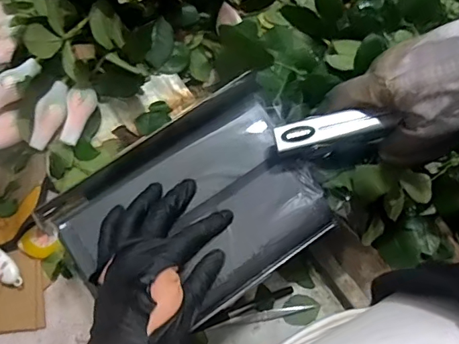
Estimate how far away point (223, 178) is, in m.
0.392
